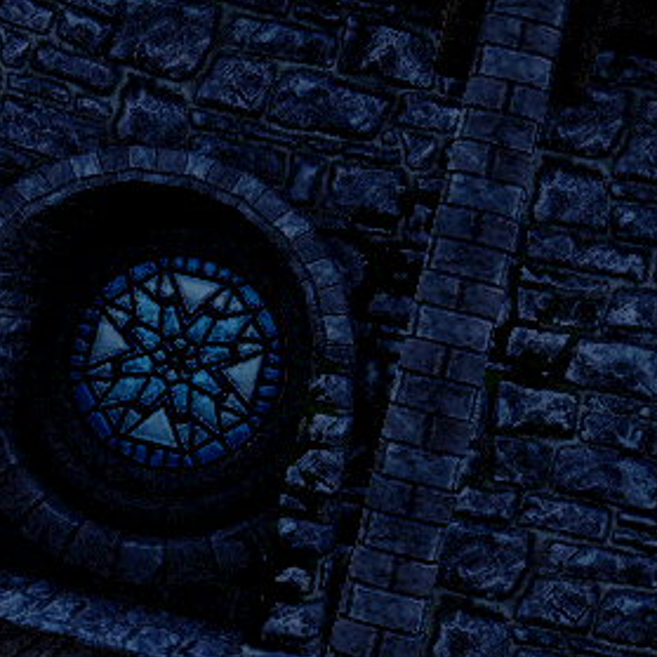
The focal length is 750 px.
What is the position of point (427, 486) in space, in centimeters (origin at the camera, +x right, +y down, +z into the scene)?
(44, 67, 326)

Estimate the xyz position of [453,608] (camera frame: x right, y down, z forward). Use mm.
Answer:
(1006, 2161, 5929)

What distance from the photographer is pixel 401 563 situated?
3.26m

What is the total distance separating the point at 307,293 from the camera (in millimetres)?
6062

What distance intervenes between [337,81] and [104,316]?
3.22 m

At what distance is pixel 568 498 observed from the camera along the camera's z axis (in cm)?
586

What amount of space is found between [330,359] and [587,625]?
2872mm

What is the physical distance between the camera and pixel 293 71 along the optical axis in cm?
626

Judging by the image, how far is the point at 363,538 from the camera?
3.31 m

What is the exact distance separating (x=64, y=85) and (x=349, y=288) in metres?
2.94

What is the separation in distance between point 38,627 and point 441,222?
16.1ft

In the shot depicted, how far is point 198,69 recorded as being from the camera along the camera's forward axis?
635 centimetres

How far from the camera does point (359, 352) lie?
6.10 m

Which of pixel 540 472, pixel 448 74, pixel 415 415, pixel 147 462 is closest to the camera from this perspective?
pixel 415 415

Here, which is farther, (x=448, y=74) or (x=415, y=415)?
(x=448, y=74)

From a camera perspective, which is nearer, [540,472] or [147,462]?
[540,472]

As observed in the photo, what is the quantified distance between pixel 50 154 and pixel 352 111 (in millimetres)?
2517

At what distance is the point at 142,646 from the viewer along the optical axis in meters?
6.32

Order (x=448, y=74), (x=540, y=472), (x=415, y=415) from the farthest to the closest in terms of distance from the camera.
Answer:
(x=540, y=472)
(x=448, y=74)
(x=415, y=415)

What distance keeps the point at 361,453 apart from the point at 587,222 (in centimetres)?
261

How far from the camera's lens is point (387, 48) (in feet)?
20.3

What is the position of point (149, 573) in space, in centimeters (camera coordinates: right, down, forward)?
(-154, 215, 708)
